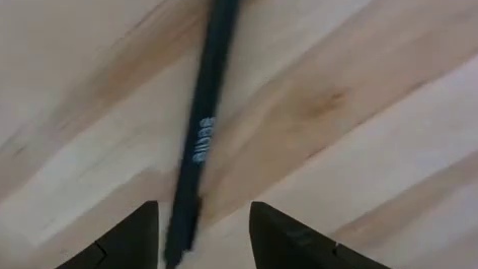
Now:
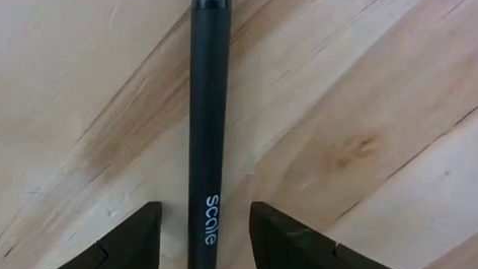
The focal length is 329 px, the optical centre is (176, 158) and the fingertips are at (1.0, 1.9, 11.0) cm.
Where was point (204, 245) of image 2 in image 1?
[192, 161]
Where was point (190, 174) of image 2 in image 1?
[193, 102]
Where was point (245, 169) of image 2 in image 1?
[237, 102]
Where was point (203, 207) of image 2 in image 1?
[196, 127]
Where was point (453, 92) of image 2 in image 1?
[415, 60]
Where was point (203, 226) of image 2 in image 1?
[194, 144]
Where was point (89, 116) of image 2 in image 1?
[108, 40]
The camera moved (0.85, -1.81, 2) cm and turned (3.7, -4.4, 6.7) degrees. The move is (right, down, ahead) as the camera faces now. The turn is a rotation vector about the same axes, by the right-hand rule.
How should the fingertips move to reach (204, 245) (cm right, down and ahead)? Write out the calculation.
Same point in image 1: (192, 161)
Lens distortion: small
Without the rotation = (192, 161) rotated by (-3.7, 4.4, -6.7) degrees = (219, 179)
Parallax in y = 179 − 245 = -66 px
Pixels from centre = 179 − 158 = 21 px
Depth = (focal length × move down − pixels from centre × move ahead) / parallax = (329 × (-1.81) − 21 × 2) / (-66) = (-595.49 − 42) / (-66) = -637.49 / (-66) = 9.7 cm
Right of the camera = (x − centre x) × depth / focal length = (204 − 176) × 9.7 / 329 = 0.8 cm
Down from the camera = (y − centre y) × depth / focal length = (245 − 158) × 9.7 / 329 = 2.6 cm
Offset = (right, down, depth) − fingertips = (0.8, 2.6, 9.7) − (1.0, 1.9, 11.0) = (-0.2, 0.7, -1.3) cm
Between the fingers? yes
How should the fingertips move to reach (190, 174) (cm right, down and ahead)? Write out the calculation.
Same point in image 1: (193, 102)
Lens distortion: small
Without the rotation = (193, 102) rotated by (-3.7, 4.4, -6.7) degrees = (213, 120)
Parallax in y = 120 − 174 = -54 px
Pixels from centre = 120 − 158 = -38 px
Depth = (focal length × move down − pixels from centre × move ahead) / parallax = (329 × (-1.81) − (-38) × 2) / (-54) = (-595.49 − (-76)) / (-54) = -519.49 / (-54) = 9.6 cm
Right of the camera = (x − centre x) × depth / focal length = (190 − 176) × 9.6 / 329 = 0.4 cm
Down from the camera = (y − centre y) × depth / focal length = (174 − 158) × 9.6 / 329 = 0.5 cm
Offset = (right, down, depth) − fingertips = (0.4, 0.5, 9.6) − (1.0, 1.9, 11.0) = (-0.6, -1.4, -1.4) cm
Between the fingers? no
